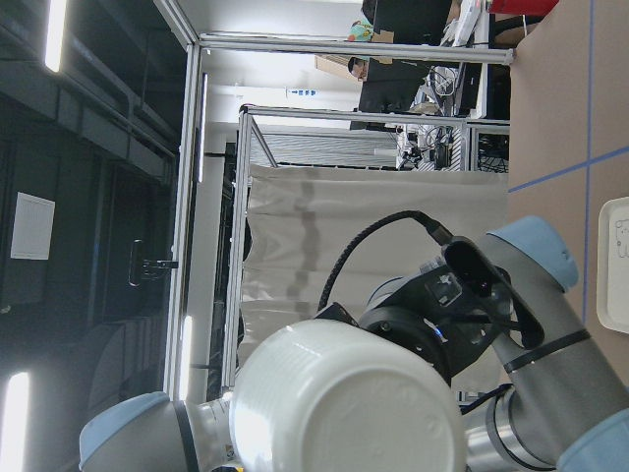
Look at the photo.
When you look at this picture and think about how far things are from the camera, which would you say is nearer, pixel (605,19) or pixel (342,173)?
pixel (605,19)
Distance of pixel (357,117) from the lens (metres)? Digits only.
1.97
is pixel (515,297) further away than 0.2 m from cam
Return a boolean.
True
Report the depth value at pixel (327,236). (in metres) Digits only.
1.89
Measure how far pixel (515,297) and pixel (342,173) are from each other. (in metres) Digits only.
1.59
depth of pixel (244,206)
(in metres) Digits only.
1.91
